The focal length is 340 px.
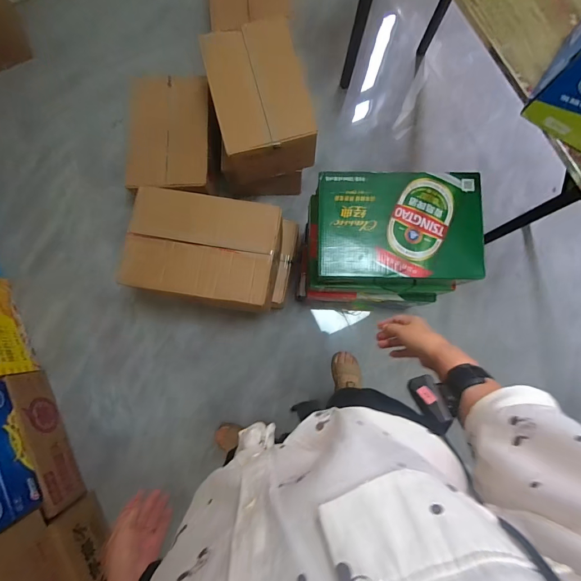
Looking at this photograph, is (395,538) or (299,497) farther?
(299,497)

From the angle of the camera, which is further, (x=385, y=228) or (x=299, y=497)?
(x=385, y=228)

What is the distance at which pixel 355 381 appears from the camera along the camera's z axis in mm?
1234

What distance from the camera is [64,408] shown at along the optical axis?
121.2cm

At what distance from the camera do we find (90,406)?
125.1 centimetres

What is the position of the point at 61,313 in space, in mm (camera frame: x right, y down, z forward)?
(-870, 89, 1293)

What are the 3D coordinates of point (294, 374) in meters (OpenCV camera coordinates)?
(0.016, 0.321, 1.300)

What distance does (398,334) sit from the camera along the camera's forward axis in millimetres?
533

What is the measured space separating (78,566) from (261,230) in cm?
115.1

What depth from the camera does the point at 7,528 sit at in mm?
908

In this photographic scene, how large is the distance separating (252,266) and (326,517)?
772 millimetres

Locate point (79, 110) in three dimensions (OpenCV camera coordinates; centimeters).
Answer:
(-90.5, -77.0, 145.9)

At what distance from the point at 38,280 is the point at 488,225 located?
1.740m

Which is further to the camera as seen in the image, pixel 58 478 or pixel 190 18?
pixel 190 18

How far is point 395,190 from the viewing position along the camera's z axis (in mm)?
848

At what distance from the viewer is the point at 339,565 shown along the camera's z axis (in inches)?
6.93

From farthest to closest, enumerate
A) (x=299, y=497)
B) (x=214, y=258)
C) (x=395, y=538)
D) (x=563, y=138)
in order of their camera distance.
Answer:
1. (x=214, y=258)
2. (x=563, y=138)
3. (x=299, y=497)
4. (x=395, y=538)

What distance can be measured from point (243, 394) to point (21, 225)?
43.59 inches

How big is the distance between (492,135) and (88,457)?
199.4 cm

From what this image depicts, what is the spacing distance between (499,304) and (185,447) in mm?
1335

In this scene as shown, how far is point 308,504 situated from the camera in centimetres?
21.8

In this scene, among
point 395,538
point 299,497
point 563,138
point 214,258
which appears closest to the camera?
point 395,538

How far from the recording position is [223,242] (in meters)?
0.960
